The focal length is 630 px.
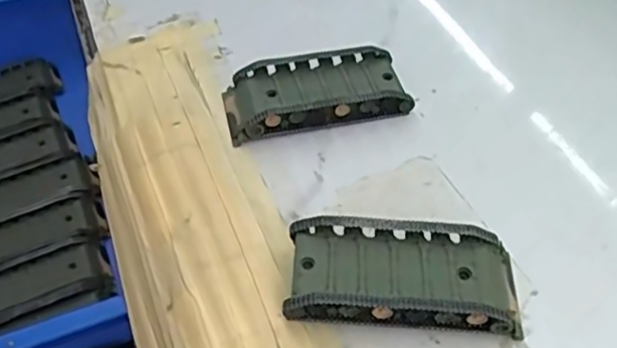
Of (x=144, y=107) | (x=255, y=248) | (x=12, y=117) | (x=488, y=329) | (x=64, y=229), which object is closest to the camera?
(x=488, y=329)

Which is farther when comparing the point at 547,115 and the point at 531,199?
the point at 547,115

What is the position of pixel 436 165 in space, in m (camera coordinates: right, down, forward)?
(0.066, -0.004, 0.321)

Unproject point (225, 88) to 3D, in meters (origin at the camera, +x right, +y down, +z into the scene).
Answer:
(-0.048, -0.049, 0.359)

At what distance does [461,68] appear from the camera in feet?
1.21

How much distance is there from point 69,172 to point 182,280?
296 millimetres

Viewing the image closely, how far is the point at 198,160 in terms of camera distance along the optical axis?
1.042 ft

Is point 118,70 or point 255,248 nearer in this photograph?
point 255,248

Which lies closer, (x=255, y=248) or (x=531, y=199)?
(x=255, y=248)

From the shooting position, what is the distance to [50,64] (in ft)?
2.06

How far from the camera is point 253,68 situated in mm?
348

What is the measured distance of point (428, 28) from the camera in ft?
1.29

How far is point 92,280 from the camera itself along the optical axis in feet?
1.54

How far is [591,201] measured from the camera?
30.9 centimetres

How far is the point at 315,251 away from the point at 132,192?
0.337ft

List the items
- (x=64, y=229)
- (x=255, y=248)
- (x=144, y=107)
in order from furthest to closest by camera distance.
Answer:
1. (x=64, y=229)
2. (x=144, y=107)
3. (x=255, y=248)

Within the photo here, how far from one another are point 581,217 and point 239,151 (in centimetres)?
17.4

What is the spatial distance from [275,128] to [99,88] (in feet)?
0.38

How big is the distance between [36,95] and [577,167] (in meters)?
0.48

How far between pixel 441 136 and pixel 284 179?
8.8cm

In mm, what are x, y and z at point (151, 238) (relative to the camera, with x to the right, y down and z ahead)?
(-73, 30, 289)

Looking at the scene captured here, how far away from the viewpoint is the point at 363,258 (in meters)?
0.27

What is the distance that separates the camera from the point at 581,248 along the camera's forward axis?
290 millimetres
